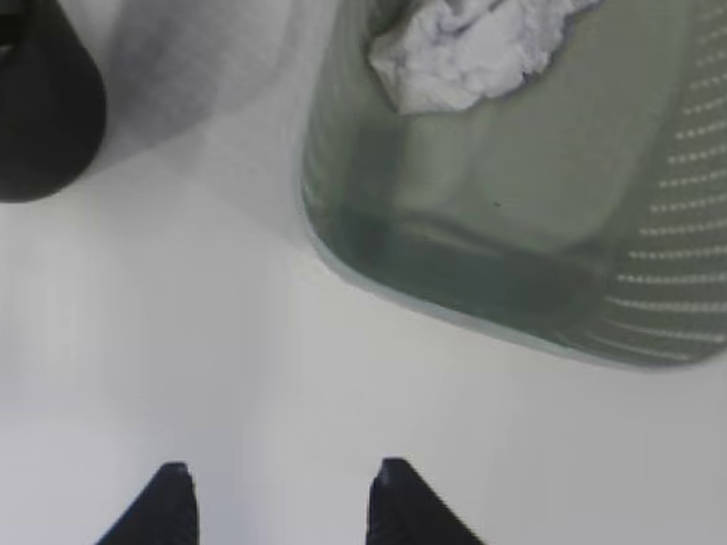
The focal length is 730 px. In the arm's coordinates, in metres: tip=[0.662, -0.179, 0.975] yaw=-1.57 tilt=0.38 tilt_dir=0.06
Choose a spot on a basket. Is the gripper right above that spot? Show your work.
Basket: pixel (520, 224)
Where the gripper would land: (280, 367)
Offset right in the image ≈ 0.102 m
Offset up in the image ≈ 0.060 m
Image right, in the arm's axes = (cos(yaw), sin(yaw)) = (cos(-1.57), sin(-1.57)) = (0.001, -1.000)
Image up, in the arm's axes = (-sin(yaw), cos(yaw)) = (1.000, 0.001)
Move = offset right × image right + offset up × image up = 0.102 × (0.001, -1.000) + 0.060 × (1.000, 0.001) = (0.060, -0.102) m
Target = tip + move = (0.662, -0.179) + (0.060, -0.102) = (0.722, -0.281) m
Distance to move = √(0.060² + (-0.102)²) = 0.118 m
Lined up (within 0.02 m)? 0.118 ≥ 0.02, so no
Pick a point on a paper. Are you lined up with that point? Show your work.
Paper: pixel (475, 45)
Where the gripper would land: (280, 367)
Offset right in the image ≈ 0.075 m
Offset up in the image ≈ 0.125 m
Image right, in the arm's axes = (cos(yaw), sin(yaw)) = (cos(-1.57), sin(-1.57)) = (0.001, -1.000)
Image up, in the arm's axes = (-sin(yaw), cos(yaw)) = (1.000, 0.001)
Move = offset right × image right + offset up × image up = 0.075 × (0.001, -1.000) + 0.125 × (1.000, 0.001) = (0.125, -0.075) m
Target = tip + move = (0.662, -0.179) + (0.125, -0.075) = (0.787, -0.254) m
Distance to move = √(0.125² + (-0.075)²) = 0.146 m
Lined up (within 0.02 m)? 0.146 ≥ 0.02, so no
